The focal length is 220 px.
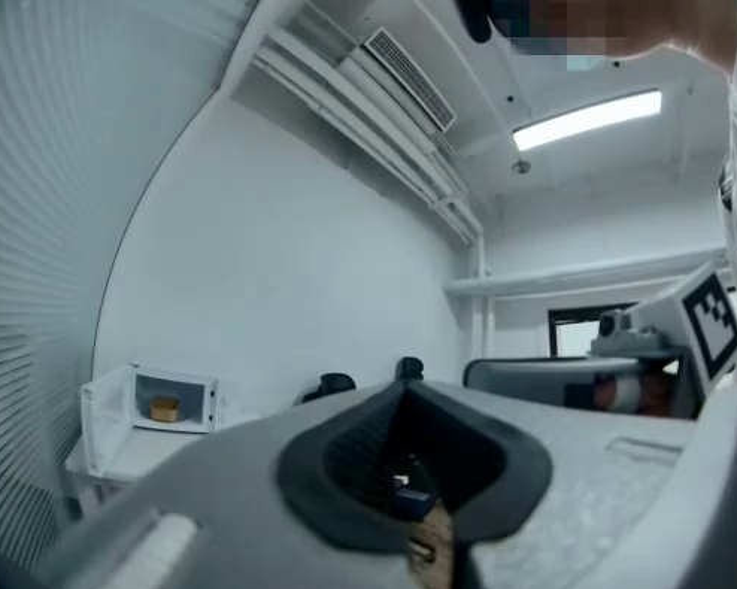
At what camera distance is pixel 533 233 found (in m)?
2.553

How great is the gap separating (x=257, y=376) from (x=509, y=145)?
10.805 ft

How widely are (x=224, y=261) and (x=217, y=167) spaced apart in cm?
64.5

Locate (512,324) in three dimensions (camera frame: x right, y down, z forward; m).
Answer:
(1.941, 0.443, 2.700)

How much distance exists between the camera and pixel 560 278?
6.274 ft

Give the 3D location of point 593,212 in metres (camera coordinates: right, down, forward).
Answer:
(2.912, -1.020, 1.975)

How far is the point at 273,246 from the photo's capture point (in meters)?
1.521

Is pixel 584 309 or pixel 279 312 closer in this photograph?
pixel 279 312

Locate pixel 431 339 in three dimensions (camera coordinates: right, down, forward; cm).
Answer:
(78.1, 56.9, 272.0)

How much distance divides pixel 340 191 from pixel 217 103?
1247 millimetres

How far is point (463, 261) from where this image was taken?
10.886 ft

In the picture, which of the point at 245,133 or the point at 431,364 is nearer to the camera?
the point at 245,133

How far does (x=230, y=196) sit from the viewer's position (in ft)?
4.320

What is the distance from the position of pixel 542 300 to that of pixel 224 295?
11.126 feet

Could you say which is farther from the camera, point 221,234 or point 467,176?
point 467,176

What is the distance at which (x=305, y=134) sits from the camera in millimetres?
1684

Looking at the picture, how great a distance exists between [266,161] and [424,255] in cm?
200.6

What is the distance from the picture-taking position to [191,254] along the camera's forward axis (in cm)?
116.3

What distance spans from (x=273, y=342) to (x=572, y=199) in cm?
383.2

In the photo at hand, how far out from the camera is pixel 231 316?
1.318 meters

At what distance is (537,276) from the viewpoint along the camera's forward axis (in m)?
2.069
